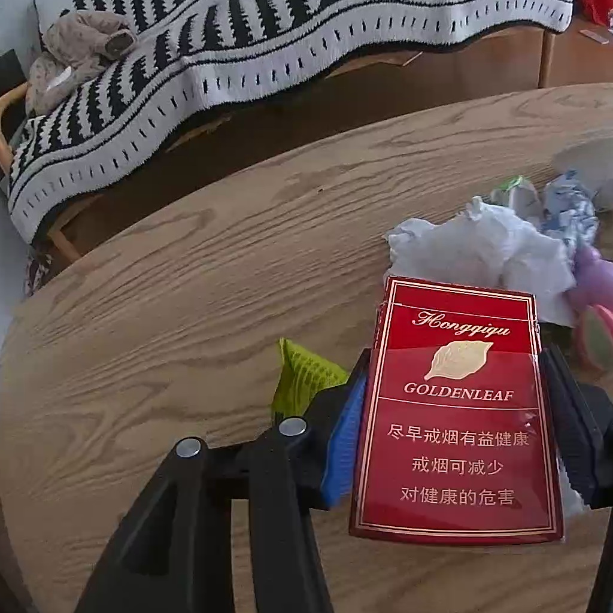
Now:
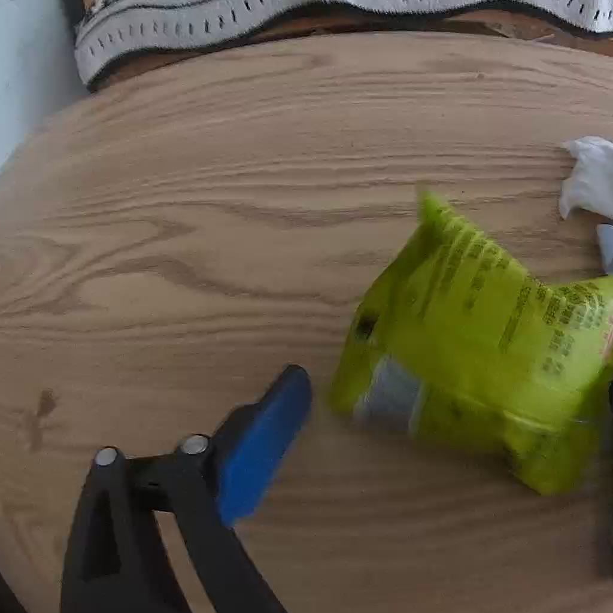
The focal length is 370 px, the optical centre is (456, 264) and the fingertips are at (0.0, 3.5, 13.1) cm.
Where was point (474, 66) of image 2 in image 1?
[314, 181]
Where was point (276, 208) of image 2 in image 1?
[211, 356]
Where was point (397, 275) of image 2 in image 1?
[283, 392]
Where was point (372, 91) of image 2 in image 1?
[246, 239]
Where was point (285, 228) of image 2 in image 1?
[222, 368]
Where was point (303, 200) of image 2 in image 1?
[225, 345]
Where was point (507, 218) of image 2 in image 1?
[352, 317]
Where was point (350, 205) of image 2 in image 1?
[252, 341]
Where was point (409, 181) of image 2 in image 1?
[281, 313]
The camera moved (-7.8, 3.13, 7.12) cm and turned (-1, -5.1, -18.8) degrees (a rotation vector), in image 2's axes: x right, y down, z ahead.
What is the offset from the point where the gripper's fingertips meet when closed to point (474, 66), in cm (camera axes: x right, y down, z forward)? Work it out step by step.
Same point in image 1: (314, 181)
Lens distortion: too large to triangulate
Depth by eye ≈ 23.5 cm
Right of the camera ≈ 1.3 cm
Down from the camera ≈ -14.1 cm
From the fingertips = (right, down, depth) − fingertips = (1.3, -14.1, 23.5) − (0.0, 3.5, 13.1) = (1.3, -17.6, 10.4) cm
Would the fingertips close on that exact spot? no
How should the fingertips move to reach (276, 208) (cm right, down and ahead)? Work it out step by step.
Same point in image 1: (211, 356)
Lens distortion: too large to triangulate
Depth by eye ≈ 15.3 cm
Right of the camera ≈ -8.2 cm
Down from the camera ≈ -2.6 cm
From the fingertips = (right, down, depth) − fingertips = (-8.2, -2.6, 15.3) − (0.0, 3.5, 13.1) = (-8.2, -6.1, 2.2) cm
Would the fingertips close on that exact spot? no
